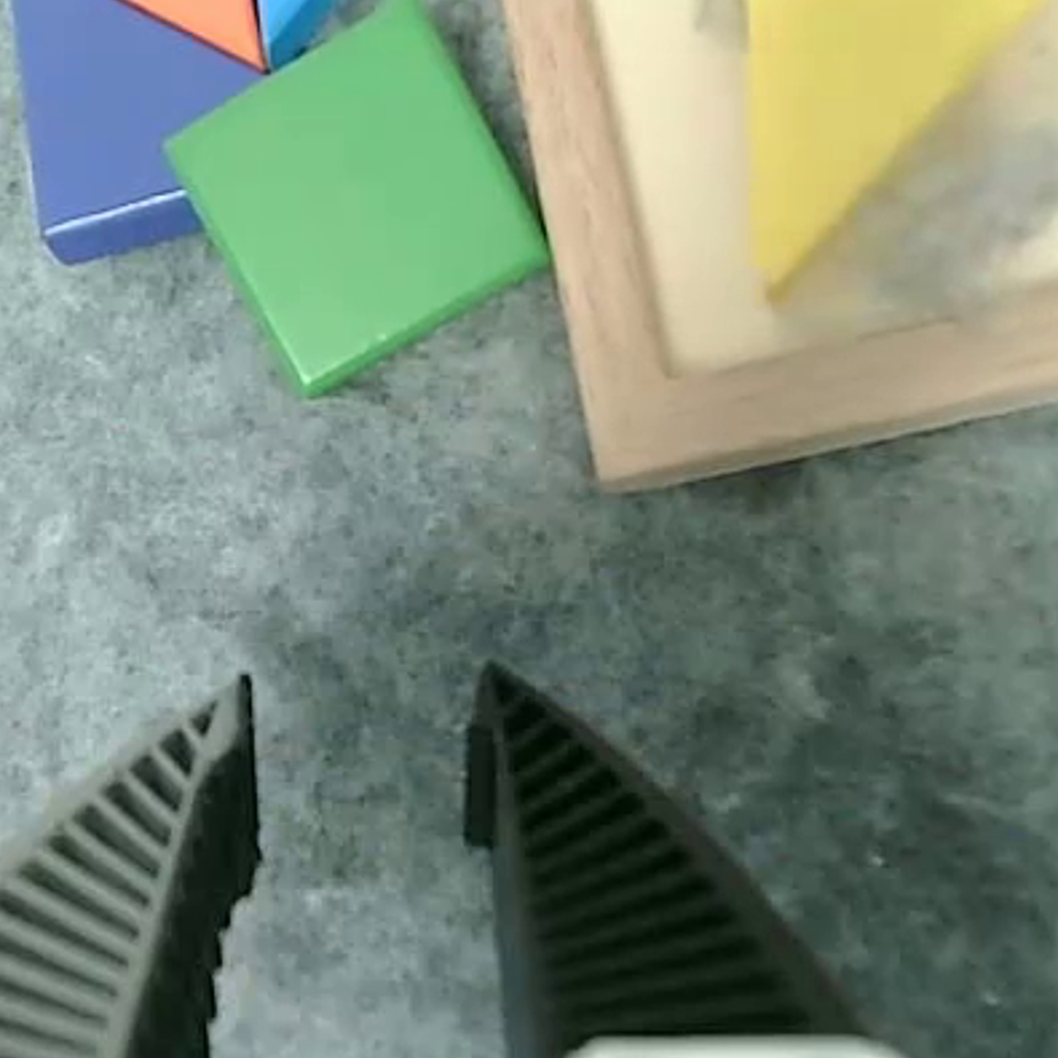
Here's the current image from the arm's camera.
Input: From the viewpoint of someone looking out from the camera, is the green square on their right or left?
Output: left
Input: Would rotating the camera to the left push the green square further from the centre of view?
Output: no
